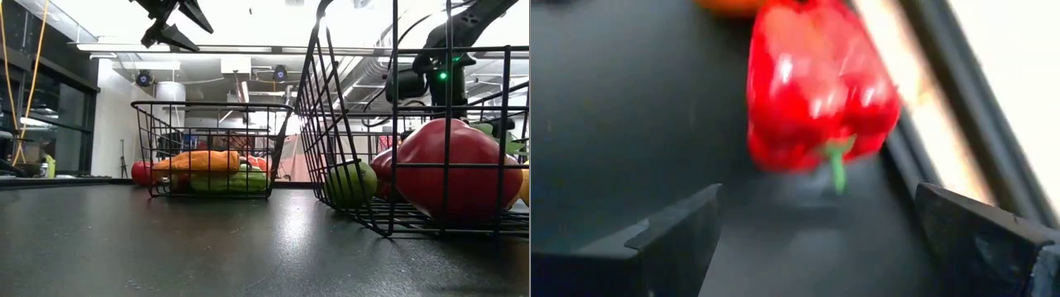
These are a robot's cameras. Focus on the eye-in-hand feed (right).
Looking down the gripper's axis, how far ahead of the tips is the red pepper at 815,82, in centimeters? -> Still 1.0 centimeters.
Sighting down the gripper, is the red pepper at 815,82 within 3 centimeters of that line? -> no
